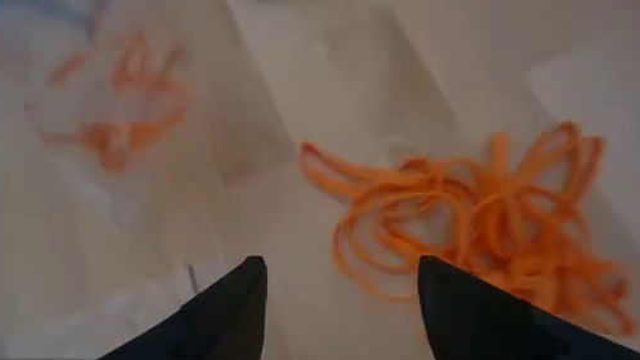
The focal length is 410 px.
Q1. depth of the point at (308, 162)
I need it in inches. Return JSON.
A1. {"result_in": 8.8}

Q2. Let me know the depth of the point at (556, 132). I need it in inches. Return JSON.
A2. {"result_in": 8.5}

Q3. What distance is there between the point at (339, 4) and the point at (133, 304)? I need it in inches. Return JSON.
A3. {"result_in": 8.2}

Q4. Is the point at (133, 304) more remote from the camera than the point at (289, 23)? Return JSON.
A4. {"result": false}

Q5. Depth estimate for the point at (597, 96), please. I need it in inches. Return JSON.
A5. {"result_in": 8.6}

